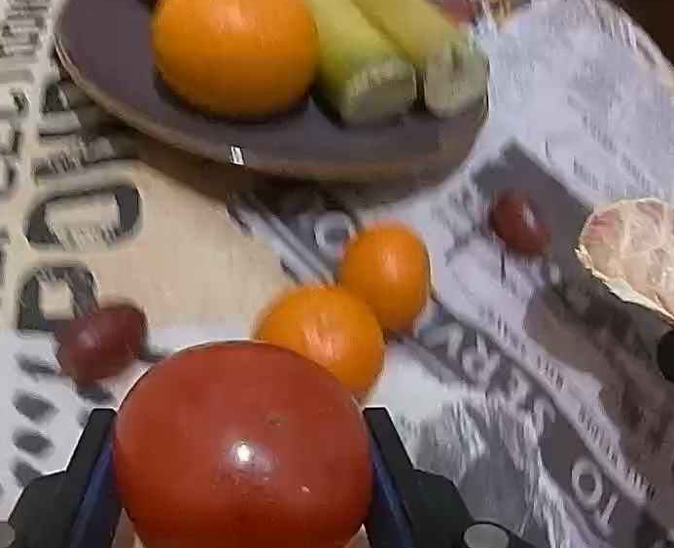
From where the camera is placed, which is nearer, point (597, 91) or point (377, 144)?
point (377, 144)

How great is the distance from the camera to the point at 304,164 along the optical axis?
191mm

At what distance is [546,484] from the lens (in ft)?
0.565

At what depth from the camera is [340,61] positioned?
0.733ft

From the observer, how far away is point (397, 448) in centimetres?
10.3

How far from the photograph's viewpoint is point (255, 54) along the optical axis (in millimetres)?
198

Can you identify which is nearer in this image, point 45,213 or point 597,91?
point 45,213

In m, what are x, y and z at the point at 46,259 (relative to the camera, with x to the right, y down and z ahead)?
(-0.093, -0.005, 0.177)

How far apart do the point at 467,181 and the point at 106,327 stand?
0.159 meters

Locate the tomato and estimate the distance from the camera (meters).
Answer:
(241,467), 0.086 meters

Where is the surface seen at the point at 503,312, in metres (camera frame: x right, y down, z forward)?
(0.060, 0.014, 0.211)

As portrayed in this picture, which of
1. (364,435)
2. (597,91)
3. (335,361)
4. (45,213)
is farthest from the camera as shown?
(597,91)

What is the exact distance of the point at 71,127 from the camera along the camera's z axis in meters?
0.210

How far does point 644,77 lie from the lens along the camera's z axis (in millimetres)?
355

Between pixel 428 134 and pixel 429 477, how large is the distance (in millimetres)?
171

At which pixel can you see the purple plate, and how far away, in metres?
[104, 72], 0.205 metres

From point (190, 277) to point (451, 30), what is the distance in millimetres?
153

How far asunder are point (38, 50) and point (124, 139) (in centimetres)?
7.4

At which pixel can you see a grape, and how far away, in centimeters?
(101, 338), 15.3 centimeters

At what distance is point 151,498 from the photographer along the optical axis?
0.086 meters
